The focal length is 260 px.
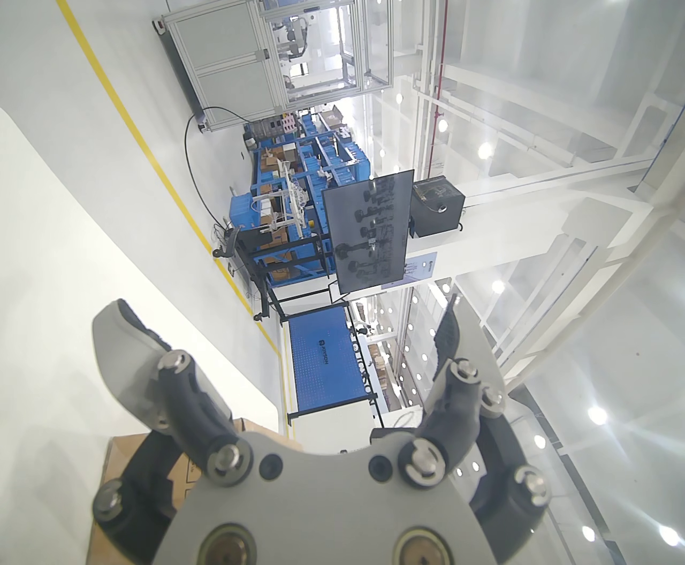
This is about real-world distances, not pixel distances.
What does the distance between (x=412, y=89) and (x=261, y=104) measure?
4.11 meters

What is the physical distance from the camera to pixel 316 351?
367.5 centimetres

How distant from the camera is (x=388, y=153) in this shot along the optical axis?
5798mm

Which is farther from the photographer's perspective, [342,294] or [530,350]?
[530,350]

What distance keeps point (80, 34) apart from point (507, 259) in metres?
5.00

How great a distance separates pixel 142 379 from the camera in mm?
79

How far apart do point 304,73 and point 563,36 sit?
3.67m

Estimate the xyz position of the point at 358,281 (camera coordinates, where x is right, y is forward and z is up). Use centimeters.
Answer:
(36.6, 301.0, 6.8)

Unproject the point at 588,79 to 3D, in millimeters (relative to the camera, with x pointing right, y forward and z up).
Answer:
(3620, 3096, 2874)

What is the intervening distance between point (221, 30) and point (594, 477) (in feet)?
27.66

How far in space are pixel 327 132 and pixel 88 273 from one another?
5502mm

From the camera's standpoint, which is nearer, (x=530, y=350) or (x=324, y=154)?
(x=324, y=154)

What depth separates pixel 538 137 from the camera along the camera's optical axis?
12.413 ft

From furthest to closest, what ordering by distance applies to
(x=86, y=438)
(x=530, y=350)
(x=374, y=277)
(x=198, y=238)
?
(x=530, y=350)
(x=374, y=277)
(x=198, y=238)
(x=86, y=438)

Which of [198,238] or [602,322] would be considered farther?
[602,322]

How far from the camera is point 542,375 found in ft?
17.73

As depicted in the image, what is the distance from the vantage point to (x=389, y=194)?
2188mm

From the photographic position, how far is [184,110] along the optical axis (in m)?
2.18

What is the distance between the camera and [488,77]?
4.05 meters

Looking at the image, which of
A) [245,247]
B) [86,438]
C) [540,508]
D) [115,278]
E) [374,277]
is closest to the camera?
[540,508]

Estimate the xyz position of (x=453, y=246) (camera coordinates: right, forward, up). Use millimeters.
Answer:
(1757, 3540, 559)

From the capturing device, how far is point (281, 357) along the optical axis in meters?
3.61

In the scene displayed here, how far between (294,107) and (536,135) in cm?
397.1
